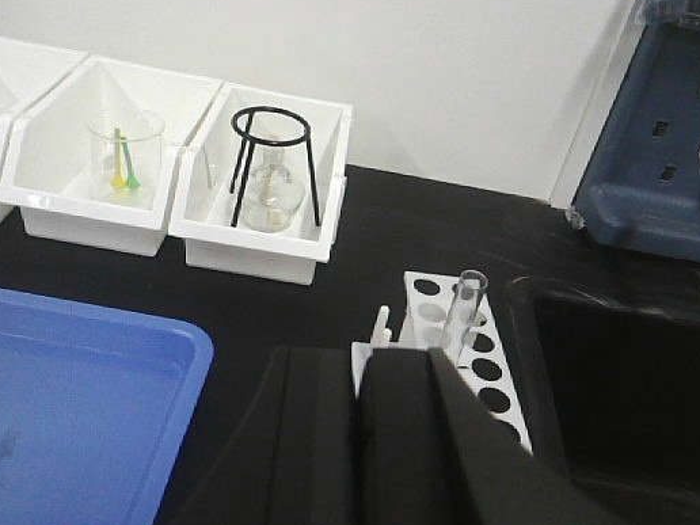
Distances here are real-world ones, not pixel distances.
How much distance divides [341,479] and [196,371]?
467 mm

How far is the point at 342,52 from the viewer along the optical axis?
81.5cm

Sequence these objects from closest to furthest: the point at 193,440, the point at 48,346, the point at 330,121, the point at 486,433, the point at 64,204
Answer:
1. the point at 486,433
2. the point at 193,440
3. the point at 48,346
4. the point at 64,204
5. the point at 330,121

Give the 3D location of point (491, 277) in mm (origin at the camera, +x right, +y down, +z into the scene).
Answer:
(159, 17, 753)

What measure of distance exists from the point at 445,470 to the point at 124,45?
85.3 cm

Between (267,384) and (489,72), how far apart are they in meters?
0.774

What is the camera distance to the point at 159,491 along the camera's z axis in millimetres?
451

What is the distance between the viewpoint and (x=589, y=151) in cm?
85.3

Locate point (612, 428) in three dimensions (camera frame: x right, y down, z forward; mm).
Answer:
(328, 206, 853)

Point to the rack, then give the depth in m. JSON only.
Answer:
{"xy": [489, 383], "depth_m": 0.492}

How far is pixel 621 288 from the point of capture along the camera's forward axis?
776 mm

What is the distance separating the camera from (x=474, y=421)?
0.315 ft

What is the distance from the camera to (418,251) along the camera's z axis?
2.528ft

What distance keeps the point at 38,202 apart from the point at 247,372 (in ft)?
0.839

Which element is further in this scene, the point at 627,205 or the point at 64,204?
the point at 627,205

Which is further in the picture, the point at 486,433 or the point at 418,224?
the point at 418,224

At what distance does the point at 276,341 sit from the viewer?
0.619 meters

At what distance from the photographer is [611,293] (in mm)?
767

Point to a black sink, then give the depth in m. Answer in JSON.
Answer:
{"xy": [658, 390], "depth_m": 0.809}
